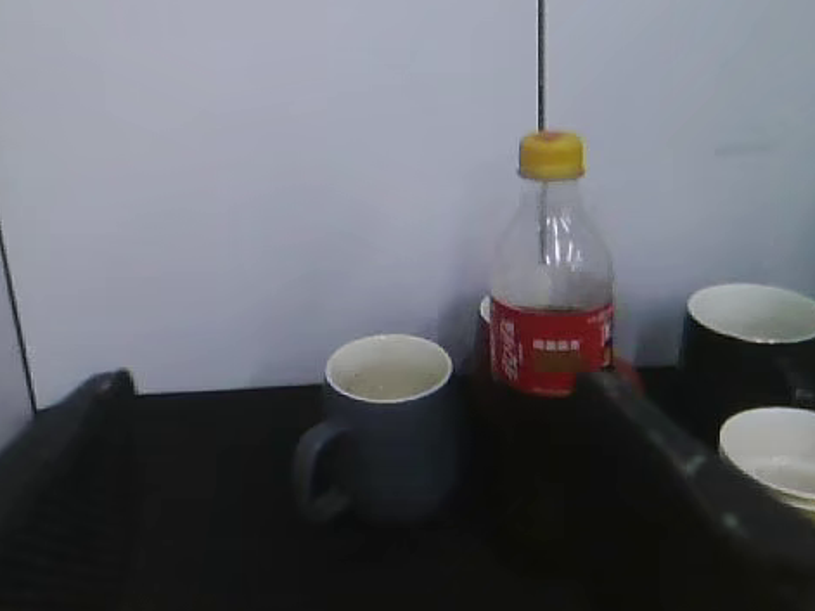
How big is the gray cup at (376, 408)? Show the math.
Real size ≈ 11.1 cm
Edge pixels: (376, 336), (376, 521)
Size in the image = 521 − 336 = 185 px
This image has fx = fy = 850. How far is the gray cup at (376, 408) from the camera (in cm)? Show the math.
Depth = focal length × real size / size in the image = 850 × 11.1 / 185 = 51.0 cm
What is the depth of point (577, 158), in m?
0.400
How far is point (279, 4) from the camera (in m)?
0.581
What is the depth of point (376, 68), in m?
0.590
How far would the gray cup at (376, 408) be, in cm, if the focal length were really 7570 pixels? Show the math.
Depth = focal length × real size / size in the image = 7570 × 11.1 / 185 = 454.2 cm
